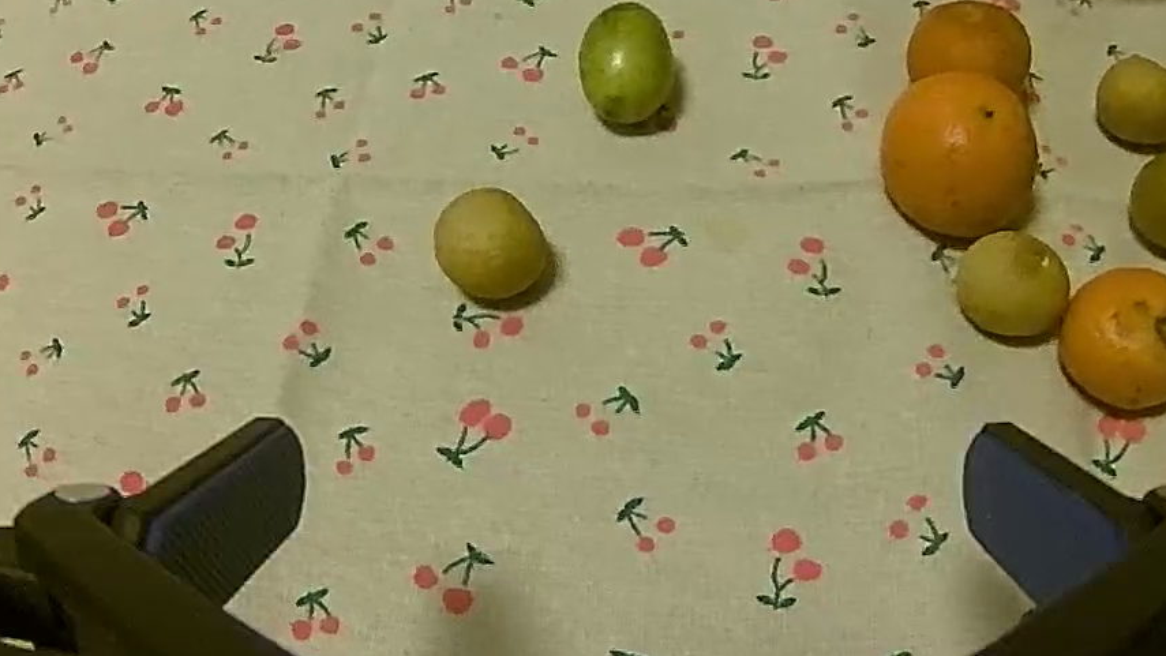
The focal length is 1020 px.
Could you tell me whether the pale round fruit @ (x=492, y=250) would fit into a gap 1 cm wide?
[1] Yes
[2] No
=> 2
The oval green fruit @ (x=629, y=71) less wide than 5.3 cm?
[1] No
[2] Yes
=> 2
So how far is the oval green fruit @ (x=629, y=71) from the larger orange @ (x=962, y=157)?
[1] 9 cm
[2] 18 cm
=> 1
